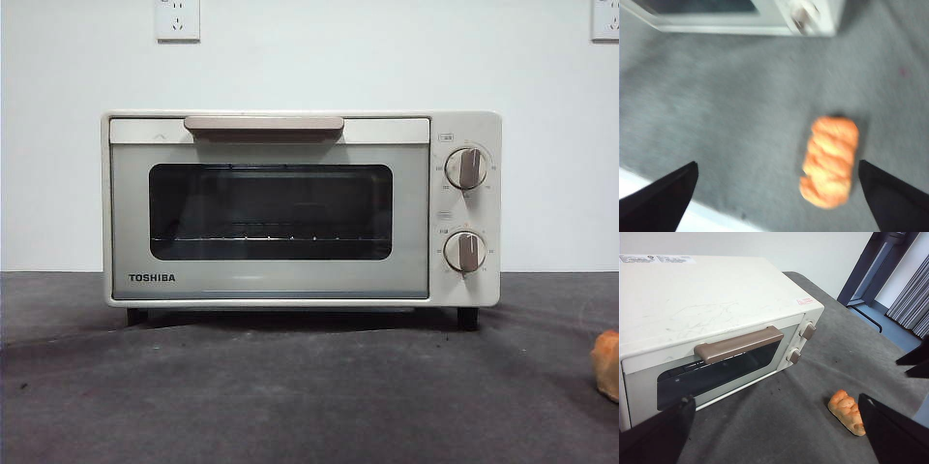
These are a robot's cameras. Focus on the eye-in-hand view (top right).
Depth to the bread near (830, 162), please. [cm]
26.0 cm.
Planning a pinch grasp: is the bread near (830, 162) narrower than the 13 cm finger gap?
Yes.
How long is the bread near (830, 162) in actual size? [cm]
11.1 cm.
